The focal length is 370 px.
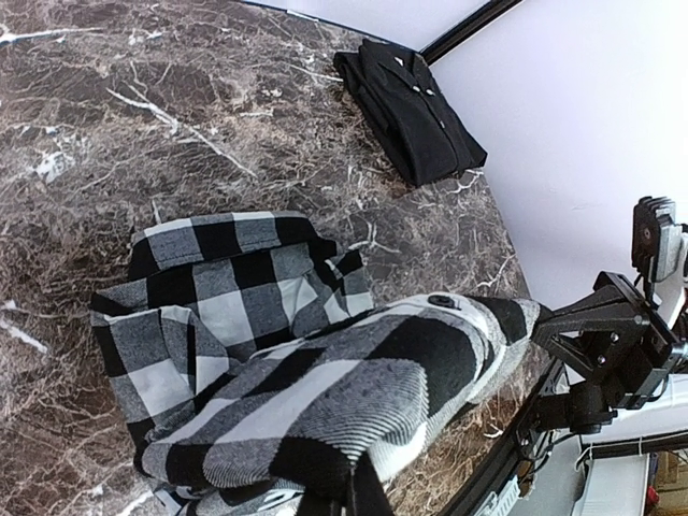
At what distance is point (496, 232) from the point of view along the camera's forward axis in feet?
2.091

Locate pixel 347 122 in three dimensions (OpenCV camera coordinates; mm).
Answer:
(17, -180, 462)

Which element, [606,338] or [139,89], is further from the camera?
[139,89]

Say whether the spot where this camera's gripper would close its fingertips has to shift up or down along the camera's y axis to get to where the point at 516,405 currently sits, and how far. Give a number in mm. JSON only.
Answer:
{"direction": "down", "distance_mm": 185}

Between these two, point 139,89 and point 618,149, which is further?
point 618,149

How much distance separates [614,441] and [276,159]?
0.926 metres

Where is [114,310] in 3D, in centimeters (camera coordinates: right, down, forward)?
(-14.6, 3.4, 21.4)

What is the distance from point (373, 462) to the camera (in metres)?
0.078

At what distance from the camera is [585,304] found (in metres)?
0.223

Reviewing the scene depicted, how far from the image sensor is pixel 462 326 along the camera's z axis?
13.4 cm

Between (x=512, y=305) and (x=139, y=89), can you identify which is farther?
(x=139, y=89)

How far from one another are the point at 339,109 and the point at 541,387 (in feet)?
1.928

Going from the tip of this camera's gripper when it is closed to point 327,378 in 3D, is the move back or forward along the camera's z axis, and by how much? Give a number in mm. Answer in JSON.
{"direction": "forward", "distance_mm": 22}

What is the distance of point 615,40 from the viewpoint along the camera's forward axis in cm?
47.9

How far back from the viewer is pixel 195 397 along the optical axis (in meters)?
0.211

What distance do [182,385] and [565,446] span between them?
78.1 centimetres

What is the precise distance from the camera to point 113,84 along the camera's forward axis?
27.4 cm

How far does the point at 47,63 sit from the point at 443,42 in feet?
2.557

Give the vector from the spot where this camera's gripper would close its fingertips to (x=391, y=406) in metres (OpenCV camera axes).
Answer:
(0.013, -0.014, 0.001)

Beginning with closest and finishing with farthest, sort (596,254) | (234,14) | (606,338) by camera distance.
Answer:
1. (606,338)
2. (234,14)
3. (596,254)

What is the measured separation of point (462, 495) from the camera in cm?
38.6

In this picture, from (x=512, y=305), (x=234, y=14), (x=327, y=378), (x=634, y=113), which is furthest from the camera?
(x=634, y=113)

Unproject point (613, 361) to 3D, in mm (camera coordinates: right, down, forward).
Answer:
(203, 75, 208)

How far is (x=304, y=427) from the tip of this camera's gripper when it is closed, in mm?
14

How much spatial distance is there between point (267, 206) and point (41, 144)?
21.5cm

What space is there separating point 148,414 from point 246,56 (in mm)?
390

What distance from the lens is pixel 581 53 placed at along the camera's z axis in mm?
540
